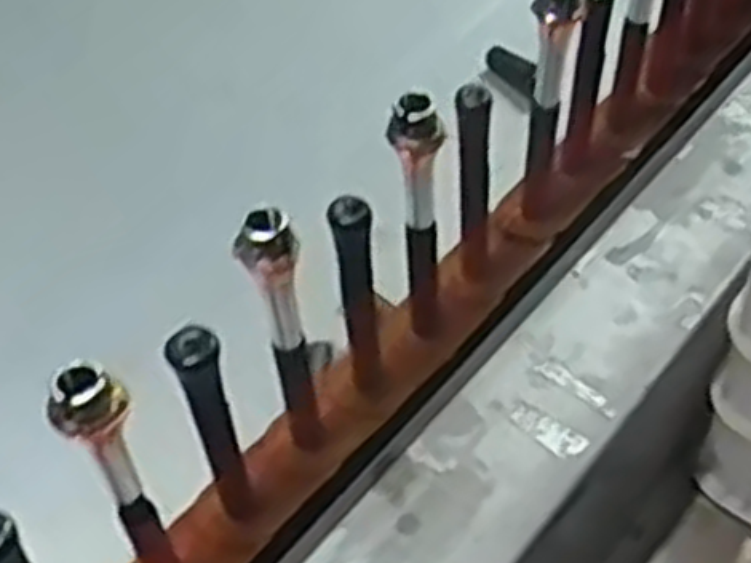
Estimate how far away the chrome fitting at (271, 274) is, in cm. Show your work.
Opposite edges: (247, 213), (303, 342)
Real size ≈ 6.3 cm
Apparent size = √((303 - 247)² + (342 - 213)²) = 141 px
Focal length ≈ 1140 px
Depth = focal length × real size / apparent size = 1140 × 6.3 / 141 = 50.9 cm
